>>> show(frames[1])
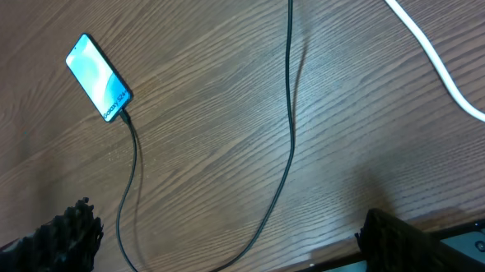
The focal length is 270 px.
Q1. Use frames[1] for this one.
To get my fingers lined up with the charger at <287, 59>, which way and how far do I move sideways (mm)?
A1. right: 70

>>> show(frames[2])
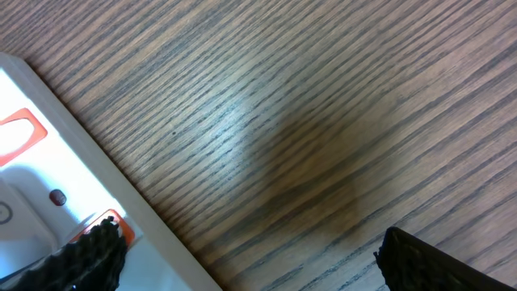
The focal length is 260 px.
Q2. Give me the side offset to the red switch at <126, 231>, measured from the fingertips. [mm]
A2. left: 51

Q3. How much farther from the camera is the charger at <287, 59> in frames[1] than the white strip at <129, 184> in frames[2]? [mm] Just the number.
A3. 244

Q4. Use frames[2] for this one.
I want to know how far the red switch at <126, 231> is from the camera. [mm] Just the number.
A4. 102

